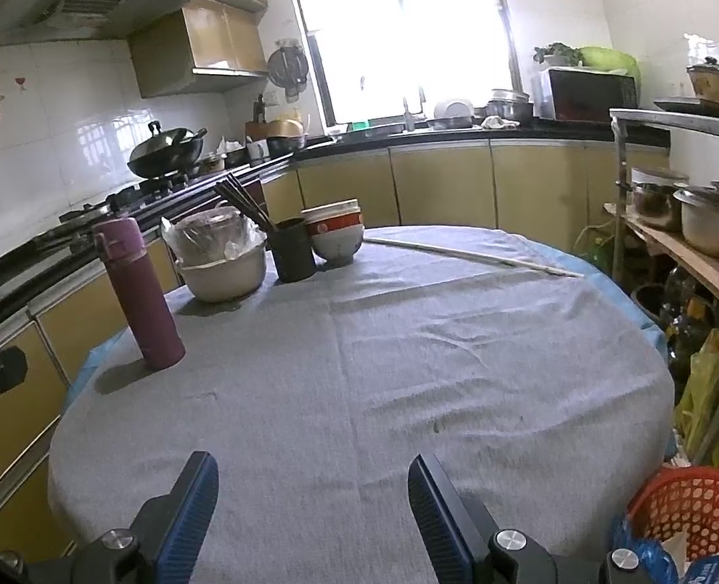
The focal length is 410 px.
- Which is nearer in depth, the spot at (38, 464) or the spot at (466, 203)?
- the spot at (38, 464)
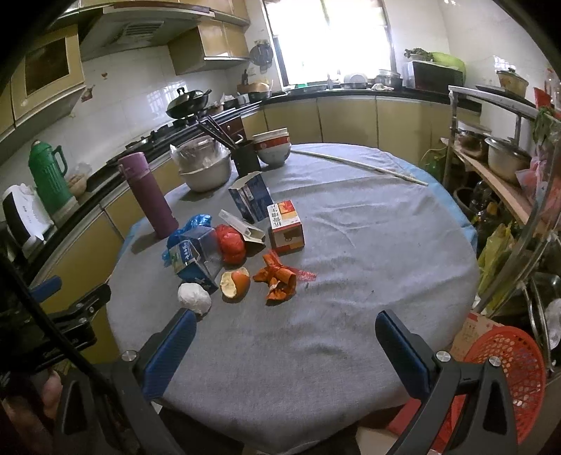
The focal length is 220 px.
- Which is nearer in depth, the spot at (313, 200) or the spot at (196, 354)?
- the spot at (196, 354)
